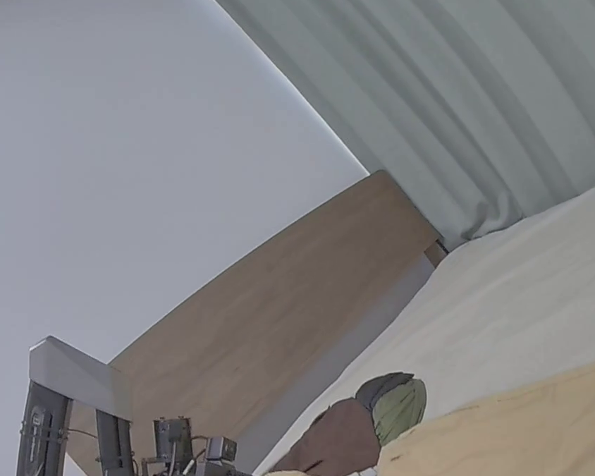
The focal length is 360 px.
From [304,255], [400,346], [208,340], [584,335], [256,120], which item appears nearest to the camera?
[584,335]

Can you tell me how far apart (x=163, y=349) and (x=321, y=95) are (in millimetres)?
1152

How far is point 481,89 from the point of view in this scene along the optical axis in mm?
1128

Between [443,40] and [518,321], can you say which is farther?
[443,40]

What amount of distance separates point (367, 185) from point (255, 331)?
2.481 ft

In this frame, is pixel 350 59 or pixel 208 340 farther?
pixel 350 59

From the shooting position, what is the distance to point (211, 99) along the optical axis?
1533 mm

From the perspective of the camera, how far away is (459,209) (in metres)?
1.359

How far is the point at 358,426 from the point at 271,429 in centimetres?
52.3

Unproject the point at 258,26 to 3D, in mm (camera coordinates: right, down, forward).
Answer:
(-208, -945, 1632)

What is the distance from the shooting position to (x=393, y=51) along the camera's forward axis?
1.303 meters

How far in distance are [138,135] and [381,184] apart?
0.958 m

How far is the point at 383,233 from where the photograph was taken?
1.437 metres

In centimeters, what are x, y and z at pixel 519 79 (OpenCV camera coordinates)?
(64.2, -53.0, 99.1)

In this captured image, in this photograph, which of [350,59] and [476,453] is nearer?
[476,453]

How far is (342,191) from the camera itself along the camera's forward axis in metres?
1.475

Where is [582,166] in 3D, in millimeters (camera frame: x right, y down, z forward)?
(868, -282, 951)

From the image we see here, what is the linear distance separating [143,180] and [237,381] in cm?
76.5

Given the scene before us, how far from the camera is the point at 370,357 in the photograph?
3.300 feet

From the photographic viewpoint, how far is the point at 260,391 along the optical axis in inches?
41.17

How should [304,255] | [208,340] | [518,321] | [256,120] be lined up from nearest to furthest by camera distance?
1. [518,321]
2. [208,340]
3. [304,255]
4. [256,120]

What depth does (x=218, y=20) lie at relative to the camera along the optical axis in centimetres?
171.8

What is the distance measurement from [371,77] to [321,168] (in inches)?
16.23
